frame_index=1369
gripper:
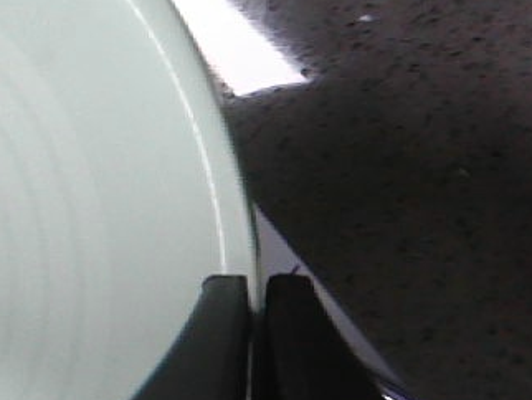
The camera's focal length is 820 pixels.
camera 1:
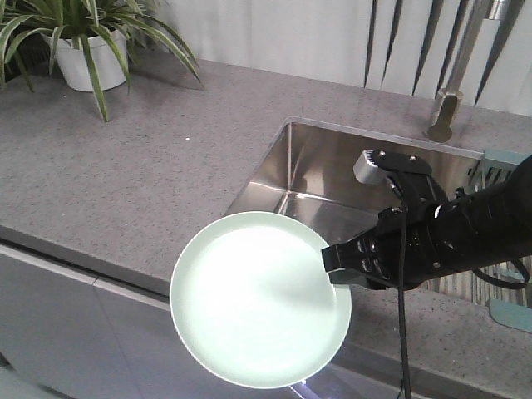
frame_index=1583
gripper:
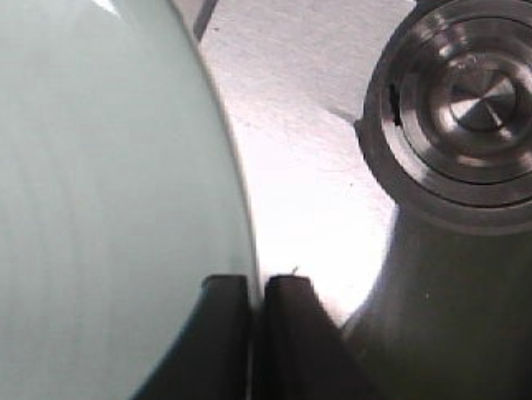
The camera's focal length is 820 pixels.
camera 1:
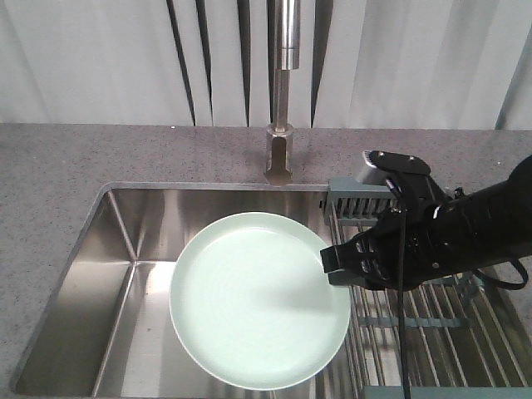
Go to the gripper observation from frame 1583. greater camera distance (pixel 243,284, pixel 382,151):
pixel 382,151
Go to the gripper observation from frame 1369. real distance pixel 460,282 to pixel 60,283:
4 in
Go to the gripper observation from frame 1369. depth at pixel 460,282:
8 in
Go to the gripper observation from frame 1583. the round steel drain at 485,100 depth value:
17 in
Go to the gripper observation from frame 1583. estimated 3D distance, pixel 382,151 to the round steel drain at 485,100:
2 in
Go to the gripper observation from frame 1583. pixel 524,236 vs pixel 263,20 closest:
pixel 524,236
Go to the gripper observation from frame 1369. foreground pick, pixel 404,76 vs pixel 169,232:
pixel 169,232
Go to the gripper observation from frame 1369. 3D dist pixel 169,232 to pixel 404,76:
4 in
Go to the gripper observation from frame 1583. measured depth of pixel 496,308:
16 in
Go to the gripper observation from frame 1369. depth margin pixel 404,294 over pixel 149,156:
3 in
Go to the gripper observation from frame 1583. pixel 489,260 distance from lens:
16 in
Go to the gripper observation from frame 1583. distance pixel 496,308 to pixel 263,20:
8 in
